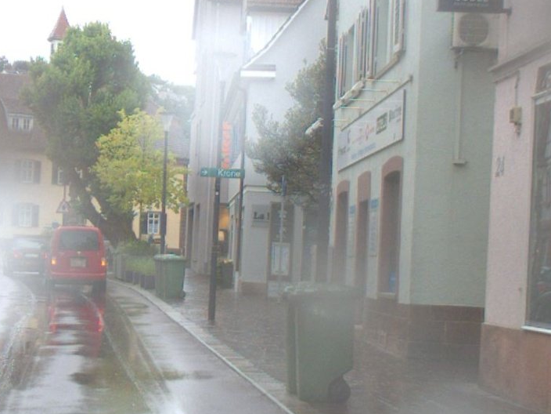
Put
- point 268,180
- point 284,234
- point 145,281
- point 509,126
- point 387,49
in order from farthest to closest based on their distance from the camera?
point 145,281 > point 268,180 > point 284,234 > point 387,49 > point 509,126

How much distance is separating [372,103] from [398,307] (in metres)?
4.56

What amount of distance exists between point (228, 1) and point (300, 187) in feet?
75.7

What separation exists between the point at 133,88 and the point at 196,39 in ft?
21.5

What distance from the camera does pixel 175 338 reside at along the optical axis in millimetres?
20022

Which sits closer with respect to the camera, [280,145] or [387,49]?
[387,49]

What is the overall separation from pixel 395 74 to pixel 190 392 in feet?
28.1

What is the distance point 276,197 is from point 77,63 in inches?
742

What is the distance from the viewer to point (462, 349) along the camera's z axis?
58.0 feet

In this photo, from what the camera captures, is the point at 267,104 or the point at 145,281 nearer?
the point at 267,104

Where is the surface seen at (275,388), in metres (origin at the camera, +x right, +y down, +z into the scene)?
(0.00, 1.81, 13.29)

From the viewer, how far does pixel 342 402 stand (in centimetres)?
1224

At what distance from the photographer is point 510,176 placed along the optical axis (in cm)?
1388

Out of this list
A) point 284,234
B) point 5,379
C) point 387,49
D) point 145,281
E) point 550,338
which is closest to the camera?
point 550,338

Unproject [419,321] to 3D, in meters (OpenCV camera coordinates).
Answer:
(1.96, 1.49, 17.67)

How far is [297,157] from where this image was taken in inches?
1317

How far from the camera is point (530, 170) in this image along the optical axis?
43.4 feet

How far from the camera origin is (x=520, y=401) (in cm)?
1292

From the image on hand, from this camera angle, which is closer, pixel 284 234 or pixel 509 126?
pixel 509 126

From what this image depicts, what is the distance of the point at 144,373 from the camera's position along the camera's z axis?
4619cm

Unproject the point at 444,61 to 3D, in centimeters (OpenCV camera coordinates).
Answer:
(230, -190, 1787)

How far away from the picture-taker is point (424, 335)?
1768 centimetres

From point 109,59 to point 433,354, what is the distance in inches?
1550
